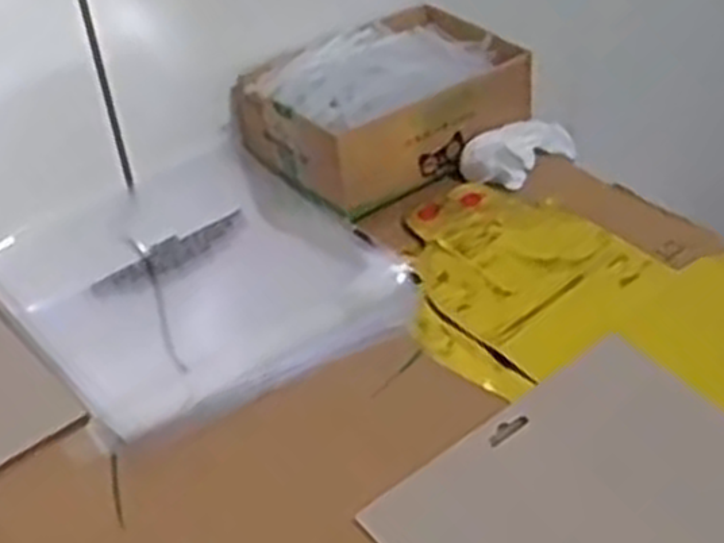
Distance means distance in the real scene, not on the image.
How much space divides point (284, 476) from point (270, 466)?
0.034ft

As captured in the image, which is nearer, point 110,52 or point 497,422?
point 497,422

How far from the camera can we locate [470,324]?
0.677 meters

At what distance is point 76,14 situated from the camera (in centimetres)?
70.7

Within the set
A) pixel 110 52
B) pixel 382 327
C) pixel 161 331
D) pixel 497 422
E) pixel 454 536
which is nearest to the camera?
pixel 454 536

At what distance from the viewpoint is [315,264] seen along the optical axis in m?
0.872

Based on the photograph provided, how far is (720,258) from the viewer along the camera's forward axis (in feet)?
2.320

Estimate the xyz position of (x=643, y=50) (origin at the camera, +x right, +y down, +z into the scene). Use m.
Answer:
(0.375, -0.294, 1.398)

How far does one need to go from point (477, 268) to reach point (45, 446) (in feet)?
0.937

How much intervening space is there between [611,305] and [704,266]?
7.2 cm

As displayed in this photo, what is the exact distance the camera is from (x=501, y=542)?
546mm

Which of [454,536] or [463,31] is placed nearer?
[454,536]

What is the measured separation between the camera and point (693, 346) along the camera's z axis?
64.1 centimetres

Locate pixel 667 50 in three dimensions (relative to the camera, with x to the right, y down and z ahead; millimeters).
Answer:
(404, -291, 1385)

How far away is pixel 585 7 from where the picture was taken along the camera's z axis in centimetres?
137.2

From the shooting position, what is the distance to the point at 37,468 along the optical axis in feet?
1.980

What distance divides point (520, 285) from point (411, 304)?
74mm

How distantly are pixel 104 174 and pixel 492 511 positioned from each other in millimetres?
387

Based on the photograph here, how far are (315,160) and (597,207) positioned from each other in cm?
20.6

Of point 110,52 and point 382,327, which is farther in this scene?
point 110,52

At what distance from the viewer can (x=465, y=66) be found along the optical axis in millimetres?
795

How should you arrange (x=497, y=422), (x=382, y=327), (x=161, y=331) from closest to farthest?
(x=497, y=422), (x=382, y=327), (x=161, y=331)

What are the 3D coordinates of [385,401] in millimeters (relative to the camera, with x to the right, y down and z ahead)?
(15, 76, 634)
